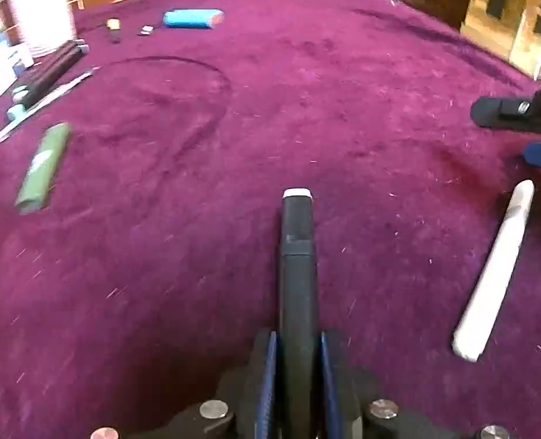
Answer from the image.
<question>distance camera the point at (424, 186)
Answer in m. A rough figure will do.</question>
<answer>About 0.19 m.</answer>
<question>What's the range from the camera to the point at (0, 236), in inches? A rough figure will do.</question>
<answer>About 7 in from the camera.</answer>
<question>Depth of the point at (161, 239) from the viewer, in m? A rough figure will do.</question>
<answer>I'd estimate 0.17 m.</answer>
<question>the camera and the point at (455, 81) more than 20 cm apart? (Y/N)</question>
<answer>Y.</answer>
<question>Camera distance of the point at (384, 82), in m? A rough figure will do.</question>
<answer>It's about 0.28 m away.</answer>
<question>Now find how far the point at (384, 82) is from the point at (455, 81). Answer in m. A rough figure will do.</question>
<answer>roughly 0.08 m</answer>
